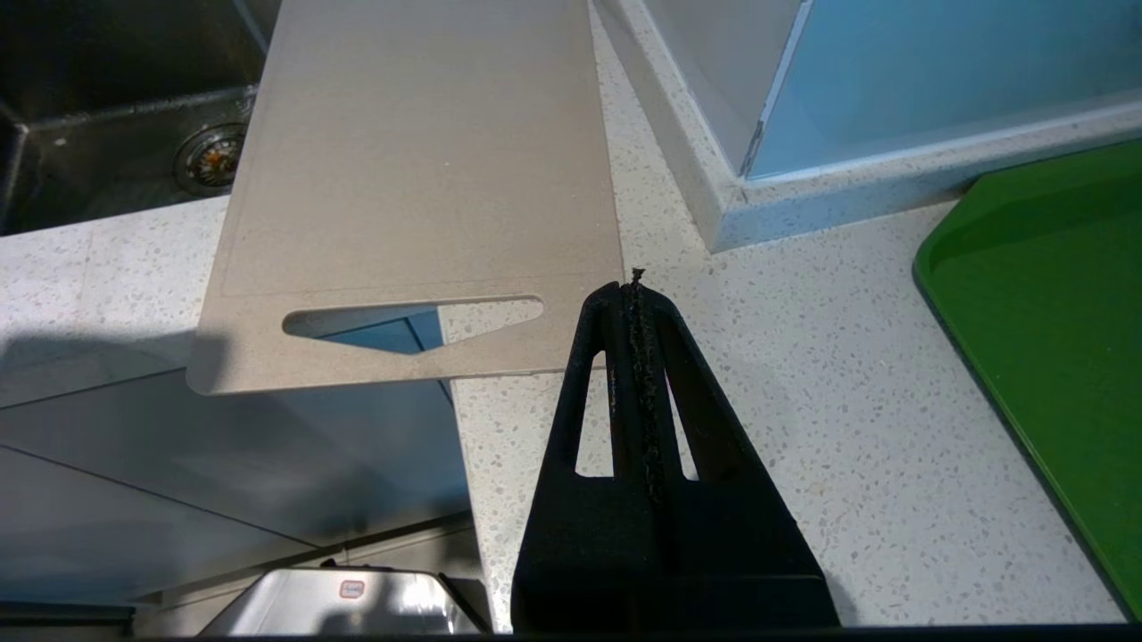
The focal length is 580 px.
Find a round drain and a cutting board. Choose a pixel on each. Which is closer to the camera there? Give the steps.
Round drain: at (211, 150), depth ≈ 69.1 cm
Cutting board: at (422, 197), depth ≈ 37.9 cm
Depths: 37.9 < 69.1
Answer: cutting board
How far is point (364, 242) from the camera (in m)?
0.363
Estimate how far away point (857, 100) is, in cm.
29.3
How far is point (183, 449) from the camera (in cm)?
49.6
